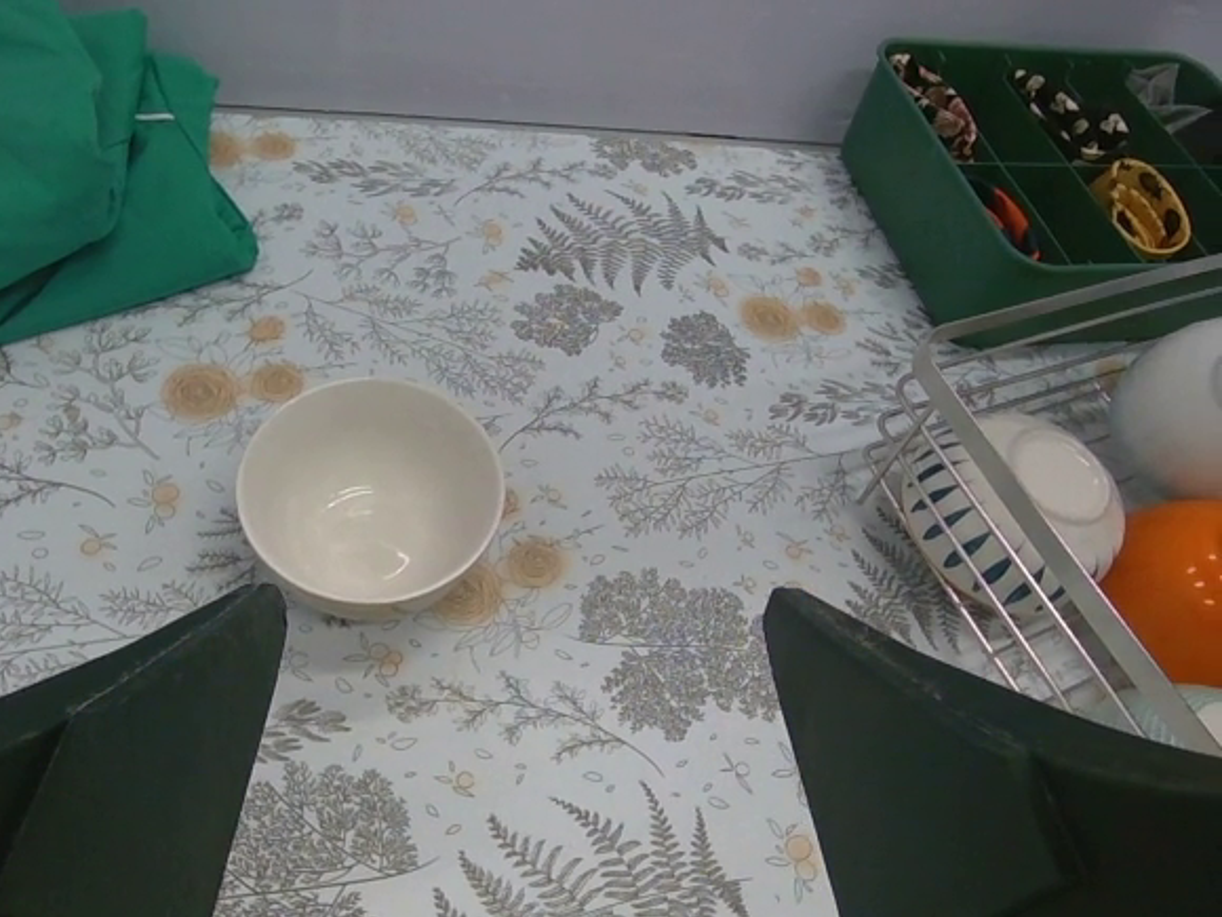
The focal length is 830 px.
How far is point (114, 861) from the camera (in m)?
0.091
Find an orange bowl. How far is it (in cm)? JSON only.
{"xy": [1164, 582], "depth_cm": 41.4}
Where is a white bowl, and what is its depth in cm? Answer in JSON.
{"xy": [371, 488], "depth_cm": 42.5}
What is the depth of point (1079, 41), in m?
0.640
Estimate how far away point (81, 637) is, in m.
0.371
